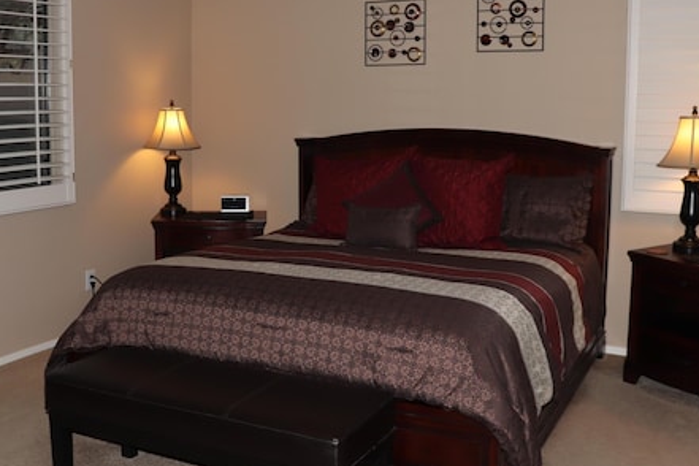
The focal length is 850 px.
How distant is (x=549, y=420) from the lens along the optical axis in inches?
136

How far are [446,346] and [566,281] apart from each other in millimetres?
1182

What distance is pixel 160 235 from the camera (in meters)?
5.10

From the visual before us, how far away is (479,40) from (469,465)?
8.76 ft

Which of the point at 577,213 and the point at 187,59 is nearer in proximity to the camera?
the point at 577,213

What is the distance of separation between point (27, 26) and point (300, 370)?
2.56 meters

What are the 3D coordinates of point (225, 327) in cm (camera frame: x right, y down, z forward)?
(-46, 35, 316)

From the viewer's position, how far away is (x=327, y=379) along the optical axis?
2982 millimetres

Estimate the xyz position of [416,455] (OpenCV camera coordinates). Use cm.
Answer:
(23, 77, 297)

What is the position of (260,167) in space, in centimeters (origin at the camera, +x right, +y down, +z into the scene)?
(-57, -43, 548)

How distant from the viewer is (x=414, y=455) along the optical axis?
2.98m

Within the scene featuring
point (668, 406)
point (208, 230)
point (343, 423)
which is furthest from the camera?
point (208, 230)

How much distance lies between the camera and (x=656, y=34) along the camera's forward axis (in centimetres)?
441

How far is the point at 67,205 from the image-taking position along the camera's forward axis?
4736 millimetres

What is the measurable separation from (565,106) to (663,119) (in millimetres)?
508

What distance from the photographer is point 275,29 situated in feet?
17.4

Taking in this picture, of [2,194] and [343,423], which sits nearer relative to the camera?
[343,423]

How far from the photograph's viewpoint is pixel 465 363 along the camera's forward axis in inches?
111

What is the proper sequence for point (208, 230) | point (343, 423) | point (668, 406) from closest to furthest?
point (343, 423) → point (668, 406) → point (208, 230)

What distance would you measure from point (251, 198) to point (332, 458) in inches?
127

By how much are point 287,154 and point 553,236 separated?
1860mm

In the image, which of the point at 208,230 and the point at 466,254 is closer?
the point at 466,254

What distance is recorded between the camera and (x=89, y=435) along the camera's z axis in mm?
2970
